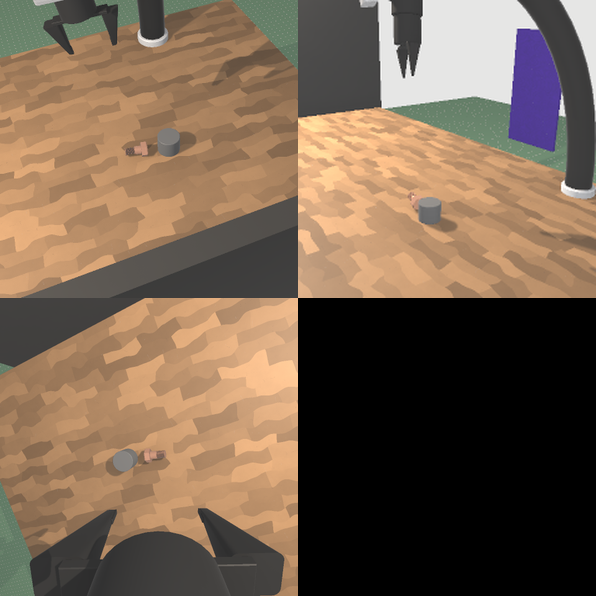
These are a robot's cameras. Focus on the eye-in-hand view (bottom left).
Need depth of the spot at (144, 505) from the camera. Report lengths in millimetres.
Roughly 504 millimetres from the viewpoint.
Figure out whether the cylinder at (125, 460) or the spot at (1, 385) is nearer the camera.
Looks like the cylinder at (125, 460).
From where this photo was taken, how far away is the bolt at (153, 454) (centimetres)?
Close to 45.3 centimetres.
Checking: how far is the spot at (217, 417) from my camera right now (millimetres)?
Estimated at 431 millimetres.
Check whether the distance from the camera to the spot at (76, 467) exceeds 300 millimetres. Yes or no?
yes
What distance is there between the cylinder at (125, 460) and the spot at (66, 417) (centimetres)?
I get 21.9 centimetres.
